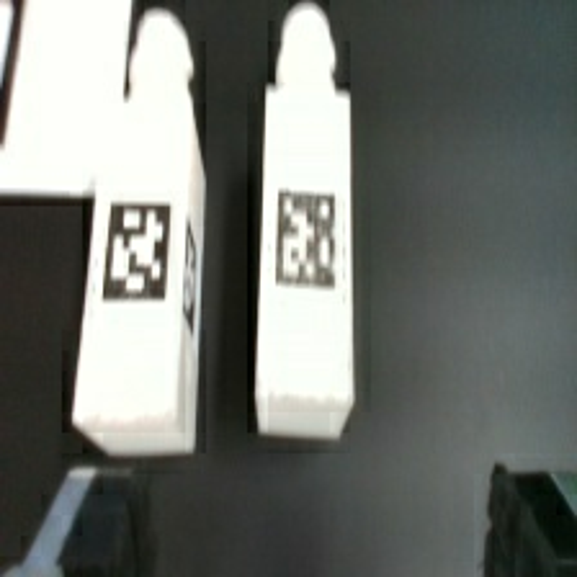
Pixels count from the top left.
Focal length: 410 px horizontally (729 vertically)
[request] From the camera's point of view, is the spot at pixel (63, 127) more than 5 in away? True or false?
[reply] True.
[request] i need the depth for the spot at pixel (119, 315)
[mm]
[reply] 124 mm.
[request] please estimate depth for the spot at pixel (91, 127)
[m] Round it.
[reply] 0.17 m.
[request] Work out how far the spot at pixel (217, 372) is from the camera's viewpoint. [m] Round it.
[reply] 0.15 m.
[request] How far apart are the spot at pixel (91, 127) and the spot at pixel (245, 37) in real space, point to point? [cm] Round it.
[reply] 7 cm.
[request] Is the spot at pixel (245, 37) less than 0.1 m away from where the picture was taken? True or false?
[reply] False.
